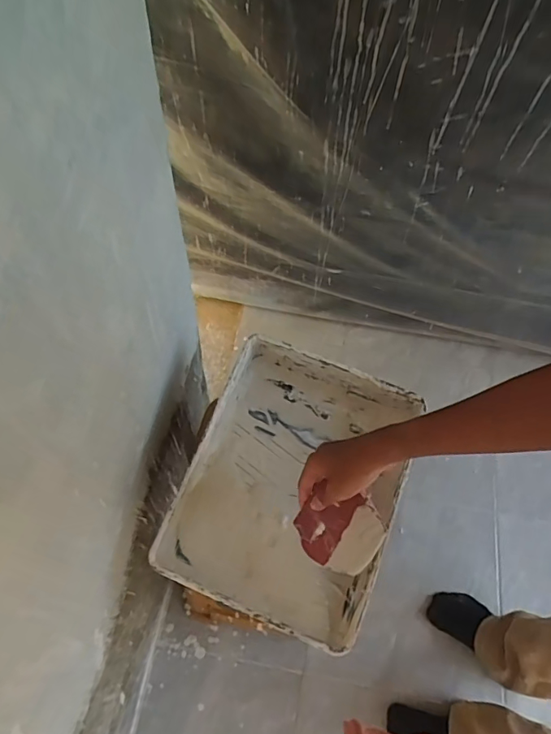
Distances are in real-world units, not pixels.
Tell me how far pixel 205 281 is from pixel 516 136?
798 millimetres

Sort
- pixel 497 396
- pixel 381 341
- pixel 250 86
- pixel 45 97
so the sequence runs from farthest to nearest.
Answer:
pixel 381 341, pixel 250 86, pixel 497 396, pixel 45 97

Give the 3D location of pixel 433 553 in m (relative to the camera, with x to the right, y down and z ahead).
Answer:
(0.346, 0.410, 1.078)

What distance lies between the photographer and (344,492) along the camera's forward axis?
53.5 centimetres

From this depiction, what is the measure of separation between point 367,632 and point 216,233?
35.88 inches

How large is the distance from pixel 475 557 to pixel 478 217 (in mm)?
710

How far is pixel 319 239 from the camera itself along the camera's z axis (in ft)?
3.408

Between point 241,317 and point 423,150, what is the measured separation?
700 mm

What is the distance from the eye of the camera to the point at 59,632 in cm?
49.9

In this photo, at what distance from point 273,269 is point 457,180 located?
18.90 inches

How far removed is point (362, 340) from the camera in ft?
4.522

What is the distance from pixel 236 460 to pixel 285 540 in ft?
0.422

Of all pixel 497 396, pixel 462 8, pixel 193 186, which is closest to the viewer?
pixel 497 396

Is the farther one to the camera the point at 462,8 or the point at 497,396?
the point at 462,8

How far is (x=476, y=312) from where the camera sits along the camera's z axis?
1.164 m

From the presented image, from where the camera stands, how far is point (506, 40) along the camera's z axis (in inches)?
23.68

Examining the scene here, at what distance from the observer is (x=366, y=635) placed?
1.015 m

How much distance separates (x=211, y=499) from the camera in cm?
66.7

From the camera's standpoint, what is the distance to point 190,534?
640 mm

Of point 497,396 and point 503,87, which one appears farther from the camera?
point 503,87

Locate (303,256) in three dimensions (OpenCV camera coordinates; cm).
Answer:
(6.2, -24.6, 111.9)

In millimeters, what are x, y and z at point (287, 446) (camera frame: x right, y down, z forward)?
(17, 117, 716)

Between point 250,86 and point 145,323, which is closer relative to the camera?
point 145,323
